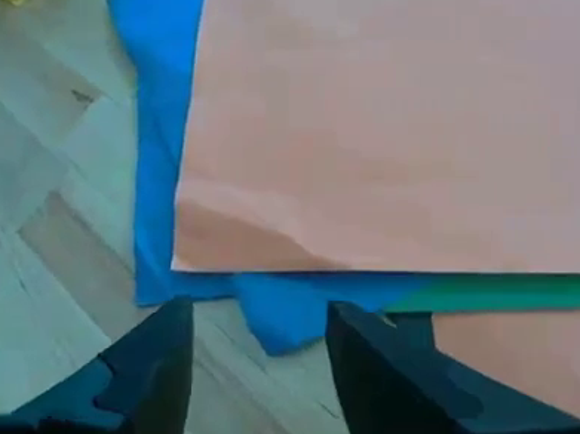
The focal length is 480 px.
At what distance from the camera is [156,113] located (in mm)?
236

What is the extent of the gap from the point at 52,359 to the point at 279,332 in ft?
0.353

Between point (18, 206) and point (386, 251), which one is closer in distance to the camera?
point (386, 251)

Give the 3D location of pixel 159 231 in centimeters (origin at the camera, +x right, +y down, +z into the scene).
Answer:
(-6.0, 0.7, 21.4)

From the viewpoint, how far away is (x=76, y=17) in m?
0.279

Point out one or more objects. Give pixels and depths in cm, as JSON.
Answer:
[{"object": "orange sheet", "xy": [441, 117], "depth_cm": 20.5}]

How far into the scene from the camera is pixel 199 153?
21.9cm

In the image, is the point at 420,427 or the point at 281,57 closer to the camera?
the point at 420,427

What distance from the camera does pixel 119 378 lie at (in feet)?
0.207

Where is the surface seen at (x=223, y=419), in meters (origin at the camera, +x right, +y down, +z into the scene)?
(-0.026, 0.079, 0.182)

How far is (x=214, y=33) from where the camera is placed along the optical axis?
245mm

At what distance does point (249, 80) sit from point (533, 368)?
163 millimetres

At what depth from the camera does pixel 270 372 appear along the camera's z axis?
18.6cm

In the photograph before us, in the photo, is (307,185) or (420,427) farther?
(307,185)

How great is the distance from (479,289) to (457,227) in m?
0.024

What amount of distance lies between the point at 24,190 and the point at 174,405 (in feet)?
0.685

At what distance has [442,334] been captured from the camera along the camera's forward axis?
0.580 feet

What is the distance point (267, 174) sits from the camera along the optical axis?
0.210 m
